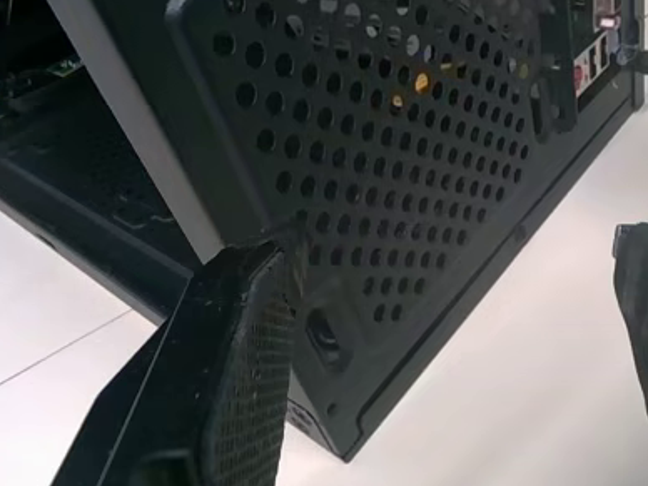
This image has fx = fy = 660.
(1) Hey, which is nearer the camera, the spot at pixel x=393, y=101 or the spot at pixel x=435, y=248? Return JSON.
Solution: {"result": "spot at pixel x=393, y=101"}
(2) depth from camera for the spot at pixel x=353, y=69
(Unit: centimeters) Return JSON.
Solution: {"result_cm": 13.7}
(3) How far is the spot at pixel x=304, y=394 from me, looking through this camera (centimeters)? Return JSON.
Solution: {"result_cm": 16.0}
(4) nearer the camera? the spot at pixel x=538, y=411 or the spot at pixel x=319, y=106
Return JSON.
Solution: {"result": "spot at pixel x=319, y=106"}
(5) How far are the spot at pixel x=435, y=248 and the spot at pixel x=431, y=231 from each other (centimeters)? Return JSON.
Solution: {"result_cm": 0.5}
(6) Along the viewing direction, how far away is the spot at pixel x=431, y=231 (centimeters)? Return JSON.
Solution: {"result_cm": 17.8}
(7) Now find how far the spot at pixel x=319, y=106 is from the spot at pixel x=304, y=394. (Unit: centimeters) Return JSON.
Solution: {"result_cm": 6.9}
